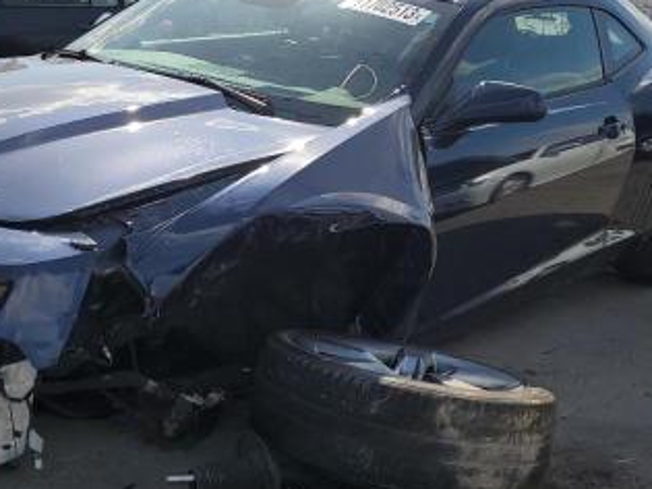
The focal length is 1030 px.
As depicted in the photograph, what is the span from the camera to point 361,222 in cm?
300

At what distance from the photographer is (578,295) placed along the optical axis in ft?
17.7

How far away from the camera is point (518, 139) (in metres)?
4.01

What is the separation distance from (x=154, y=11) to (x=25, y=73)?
0.89 meters

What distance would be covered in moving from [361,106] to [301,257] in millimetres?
620

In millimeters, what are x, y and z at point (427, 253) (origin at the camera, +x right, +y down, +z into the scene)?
(307, 28, 3236)

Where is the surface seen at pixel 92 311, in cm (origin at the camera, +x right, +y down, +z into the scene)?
(-59, 17, 255)

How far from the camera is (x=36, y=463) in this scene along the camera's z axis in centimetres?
299

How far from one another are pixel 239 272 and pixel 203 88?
81 centimetres

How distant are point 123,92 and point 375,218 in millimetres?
928

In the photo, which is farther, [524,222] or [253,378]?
[524,222]

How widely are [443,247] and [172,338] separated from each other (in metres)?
1.14

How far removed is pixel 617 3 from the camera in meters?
5.10

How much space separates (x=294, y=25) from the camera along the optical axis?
387 cm

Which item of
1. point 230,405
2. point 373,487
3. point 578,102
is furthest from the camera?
point 578,102

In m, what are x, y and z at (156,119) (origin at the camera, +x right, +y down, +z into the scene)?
(-0.51, -0.38, 3.06)

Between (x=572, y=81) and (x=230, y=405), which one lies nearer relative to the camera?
(x=230, y=405)

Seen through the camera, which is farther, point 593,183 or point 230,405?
point 593,183

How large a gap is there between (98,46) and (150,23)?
9.6 inches

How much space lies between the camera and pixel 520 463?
2.96m

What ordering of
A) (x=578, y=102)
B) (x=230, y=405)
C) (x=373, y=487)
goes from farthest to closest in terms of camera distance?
(x=578, y=102) → (x=230, y=405) → (x=373, y=487)

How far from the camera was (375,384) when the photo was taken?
2843 millimetres

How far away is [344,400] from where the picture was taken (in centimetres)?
284
